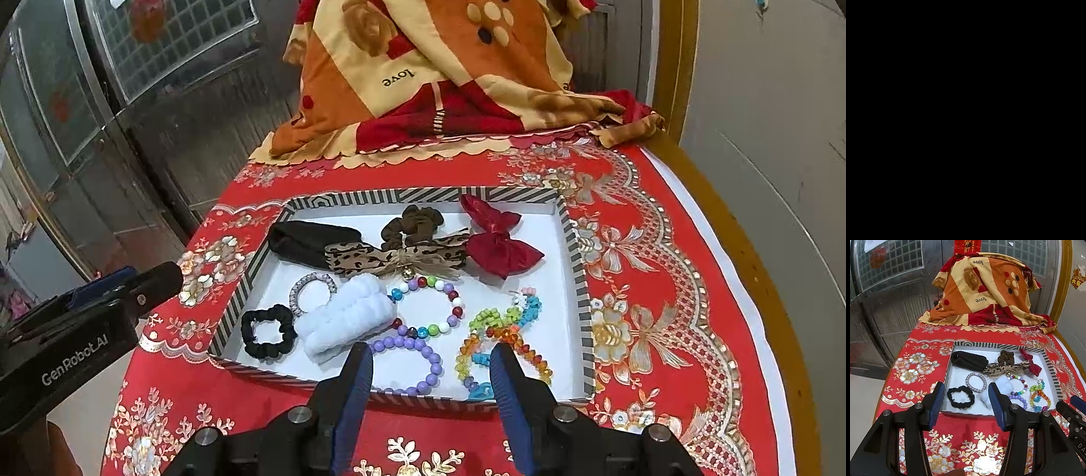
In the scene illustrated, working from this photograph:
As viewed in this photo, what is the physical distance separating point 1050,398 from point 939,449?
0.338 metres

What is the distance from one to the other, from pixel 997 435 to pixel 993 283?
65.0cm

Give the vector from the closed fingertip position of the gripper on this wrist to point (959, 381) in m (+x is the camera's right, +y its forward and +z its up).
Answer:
(-0.022, 0.175, -0.029)

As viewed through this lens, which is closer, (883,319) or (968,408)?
(968,408)

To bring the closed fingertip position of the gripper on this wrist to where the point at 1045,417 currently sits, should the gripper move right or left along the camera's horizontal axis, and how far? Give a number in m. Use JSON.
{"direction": "right", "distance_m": 0.060}

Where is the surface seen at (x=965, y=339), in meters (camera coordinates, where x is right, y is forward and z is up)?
(-0.010, 0.435, 0.072)

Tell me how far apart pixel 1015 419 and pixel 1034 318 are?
601 millimetres

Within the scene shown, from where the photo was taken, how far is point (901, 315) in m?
0.759

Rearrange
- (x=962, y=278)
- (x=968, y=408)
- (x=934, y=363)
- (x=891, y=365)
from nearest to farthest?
(x=968, y=408), (x=934, y=363), (x=962, y=278), (x=891, y=365)

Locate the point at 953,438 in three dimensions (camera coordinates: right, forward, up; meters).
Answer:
(-0.032, 0.203, -0.182)

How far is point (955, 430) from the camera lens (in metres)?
0.217

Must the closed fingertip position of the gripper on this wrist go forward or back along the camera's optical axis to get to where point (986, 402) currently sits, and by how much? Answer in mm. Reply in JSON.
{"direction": "forward", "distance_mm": 115}

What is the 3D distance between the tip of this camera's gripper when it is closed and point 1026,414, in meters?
0.079

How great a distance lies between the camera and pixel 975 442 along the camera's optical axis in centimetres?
19.6

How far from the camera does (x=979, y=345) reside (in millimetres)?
372

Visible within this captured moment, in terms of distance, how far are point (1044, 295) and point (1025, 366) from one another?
2.400 ft

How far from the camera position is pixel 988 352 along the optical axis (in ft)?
1.249

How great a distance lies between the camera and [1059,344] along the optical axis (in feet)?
1.434

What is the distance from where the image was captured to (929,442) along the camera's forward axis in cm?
19.1

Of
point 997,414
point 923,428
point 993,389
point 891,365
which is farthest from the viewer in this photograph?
point 891,365

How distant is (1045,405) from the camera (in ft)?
0.801

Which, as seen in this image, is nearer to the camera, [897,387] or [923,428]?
[923,428]

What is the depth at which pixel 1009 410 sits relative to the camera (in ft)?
0.247

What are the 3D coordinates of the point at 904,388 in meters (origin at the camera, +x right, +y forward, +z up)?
(-0.189, 0.284, -0.090)

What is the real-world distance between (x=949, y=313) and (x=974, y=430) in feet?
1.654

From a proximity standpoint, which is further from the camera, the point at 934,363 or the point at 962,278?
the point at 962,278

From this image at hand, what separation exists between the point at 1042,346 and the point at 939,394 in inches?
19.35
